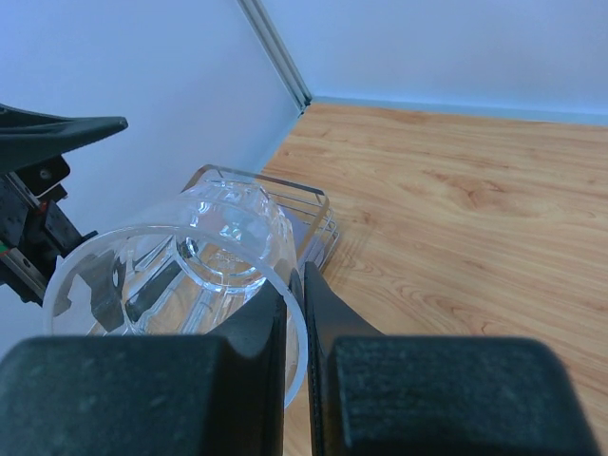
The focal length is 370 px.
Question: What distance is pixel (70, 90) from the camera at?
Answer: 55.9 cm

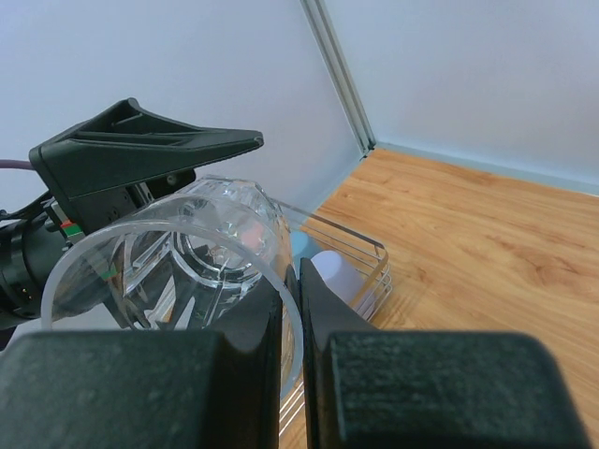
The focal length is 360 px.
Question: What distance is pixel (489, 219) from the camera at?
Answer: 58.8 cm

